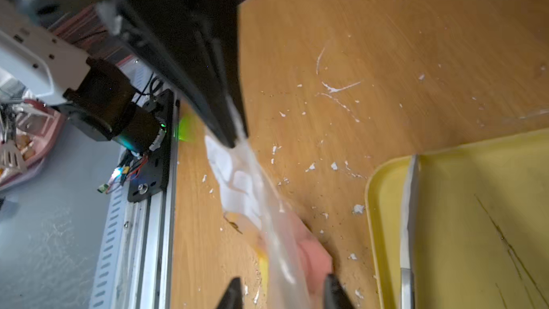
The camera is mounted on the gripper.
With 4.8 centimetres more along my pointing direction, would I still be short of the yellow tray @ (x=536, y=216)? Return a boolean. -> True
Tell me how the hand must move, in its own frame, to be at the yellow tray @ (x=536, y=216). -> 184 millimetres to the right, 45 millimetres down, 86 millimetres forward
